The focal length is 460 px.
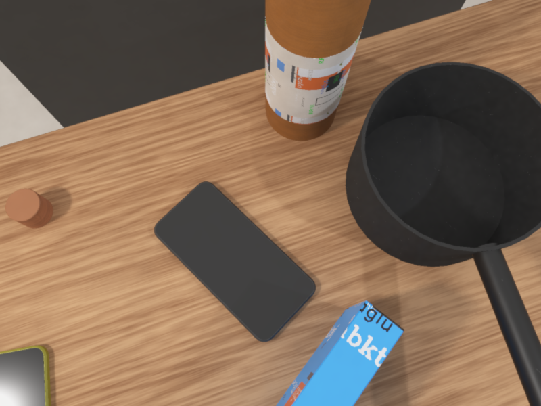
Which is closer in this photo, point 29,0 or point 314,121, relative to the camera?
point 314,121

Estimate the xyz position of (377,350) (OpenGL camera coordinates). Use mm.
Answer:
(78, -108, -340)

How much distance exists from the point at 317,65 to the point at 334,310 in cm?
22.6

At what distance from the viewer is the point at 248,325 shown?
42.8cm

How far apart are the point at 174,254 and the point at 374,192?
200mm

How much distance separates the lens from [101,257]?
0.452 m

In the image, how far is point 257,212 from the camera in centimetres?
46.7

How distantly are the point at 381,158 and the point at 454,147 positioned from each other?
0.079 metres

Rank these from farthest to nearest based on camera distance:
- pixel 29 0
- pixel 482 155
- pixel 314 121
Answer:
pixel 29 0 → pixel 482 155 → pixel 314 121

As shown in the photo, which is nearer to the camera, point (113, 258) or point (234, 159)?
point (113, 258)

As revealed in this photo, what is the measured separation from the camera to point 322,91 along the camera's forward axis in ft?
1.297

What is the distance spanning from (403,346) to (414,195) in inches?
5.83

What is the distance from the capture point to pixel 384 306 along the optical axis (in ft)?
1.449

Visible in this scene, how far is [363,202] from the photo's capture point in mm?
414

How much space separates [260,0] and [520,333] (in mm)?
817

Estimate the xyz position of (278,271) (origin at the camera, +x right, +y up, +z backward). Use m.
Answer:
(0.008, -0.066, -0.442)

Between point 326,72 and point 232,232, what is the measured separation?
17.7 centimetres

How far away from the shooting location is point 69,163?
0.480 meters

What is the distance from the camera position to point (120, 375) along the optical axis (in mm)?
422

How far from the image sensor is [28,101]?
1.312m

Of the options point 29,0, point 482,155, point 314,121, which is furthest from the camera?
point 29,0

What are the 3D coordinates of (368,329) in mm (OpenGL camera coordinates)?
(73, -94, -344)
